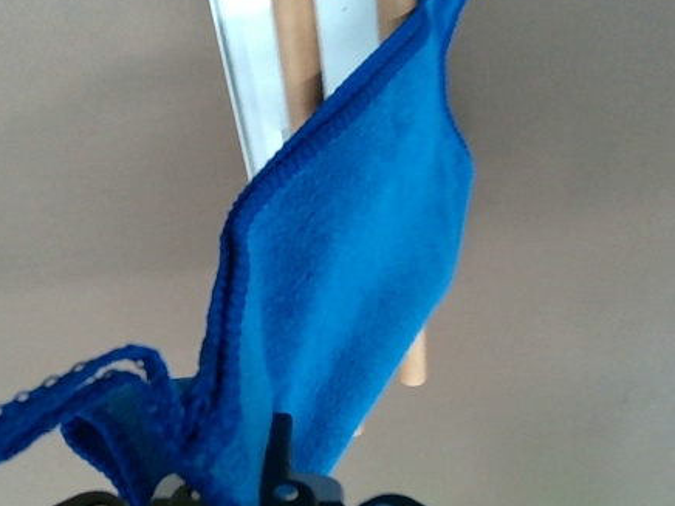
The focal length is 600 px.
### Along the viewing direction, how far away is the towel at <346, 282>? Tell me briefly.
19.7 cm or so.

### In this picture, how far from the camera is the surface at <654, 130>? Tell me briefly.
It's about 39.8 cm away.

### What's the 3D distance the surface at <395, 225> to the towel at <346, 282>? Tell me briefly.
Somewhere around 3.4 cm.

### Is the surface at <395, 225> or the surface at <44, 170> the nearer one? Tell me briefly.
Going with the surface at <395, 225>.

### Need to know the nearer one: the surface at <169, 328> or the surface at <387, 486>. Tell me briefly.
The surface at <169, 328> is nearer.

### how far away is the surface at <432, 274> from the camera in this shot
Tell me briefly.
About 24.9 cm from the camera.

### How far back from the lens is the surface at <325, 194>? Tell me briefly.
The surface at <325, 194> sits about 18.1 cm away.

